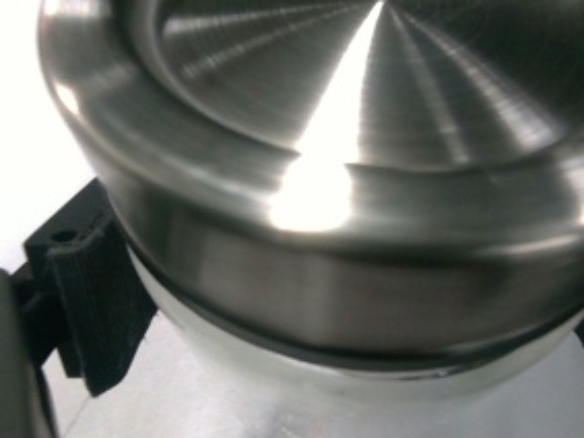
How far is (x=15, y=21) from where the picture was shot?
0.315 m

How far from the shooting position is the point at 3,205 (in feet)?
0.757

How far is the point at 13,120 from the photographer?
262 millimetres

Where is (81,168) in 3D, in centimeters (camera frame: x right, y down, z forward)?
(-11.1, -2.7, 24.5)

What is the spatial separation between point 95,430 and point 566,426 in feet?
0.620

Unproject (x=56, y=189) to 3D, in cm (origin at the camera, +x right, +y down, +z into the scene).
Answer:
(-12.1, -1.5, 23.8)

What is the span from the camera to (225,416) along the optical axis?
0.178m

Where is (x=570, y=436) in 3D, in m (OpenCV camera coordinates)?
(0.115, 0.090, 0.175)

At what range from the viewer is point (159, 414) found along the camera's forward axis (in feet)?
0.585

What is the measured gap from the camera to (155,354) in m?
0.191

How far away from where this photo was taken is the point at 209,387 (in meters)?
0.184

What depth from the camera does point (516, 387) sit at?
186mm

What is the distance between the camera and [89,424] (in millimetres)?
176
